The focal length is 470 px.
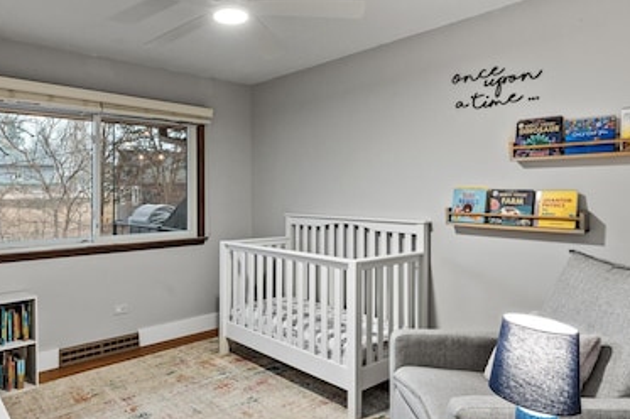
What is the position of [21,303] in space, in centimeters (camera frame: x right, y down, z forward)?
(-197, 62, 296)

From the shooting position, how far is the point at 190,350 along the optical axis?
3.67 metres

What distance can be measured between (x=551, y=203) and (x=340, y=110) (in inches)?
66.8

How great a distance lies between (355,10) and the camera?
6.57 ft

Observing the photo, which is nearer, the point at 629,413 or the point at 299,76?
the point at 629,413

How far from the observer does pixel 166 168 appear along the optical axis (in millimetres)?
3935

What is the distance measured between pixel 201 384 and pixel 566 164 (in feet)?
8.21

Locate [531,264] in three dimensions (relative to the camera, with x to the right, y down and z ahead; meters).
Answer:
(1.16, 0.29, 2.68)

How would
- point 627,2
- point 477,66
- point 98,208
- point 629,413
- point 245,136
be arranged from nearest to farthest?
point 629,413, point 627,2, point 477,66, point 98,208, point 245,136

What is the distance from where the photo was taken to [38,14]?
2.57m

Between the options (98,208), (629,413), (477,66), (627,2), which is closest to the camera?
(629,413)

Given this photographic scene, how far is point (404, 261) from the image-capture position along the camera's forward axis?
2970 mm

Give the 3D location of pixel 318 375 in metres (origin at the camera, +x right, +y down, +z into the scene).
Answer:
(0.00, 0.99, 2.84)

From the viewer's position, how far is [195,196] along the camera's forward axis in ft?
13.4

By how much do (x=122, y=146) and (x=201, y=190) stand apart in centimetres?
78

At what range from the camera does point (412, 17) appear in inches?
112

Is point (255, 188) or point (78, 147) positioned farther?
point (255, 188)

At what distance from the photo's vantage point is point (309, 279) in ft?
9.74

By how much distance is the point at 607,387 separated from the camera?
1.73 meters

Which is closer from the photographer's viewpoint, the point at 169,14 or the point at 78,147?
the point at 169,14

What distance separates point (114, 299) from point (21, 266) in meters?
0.73

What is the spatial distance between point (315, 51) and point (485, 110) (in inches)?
51.5

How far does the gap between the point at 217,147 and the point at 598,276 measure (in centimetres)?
312
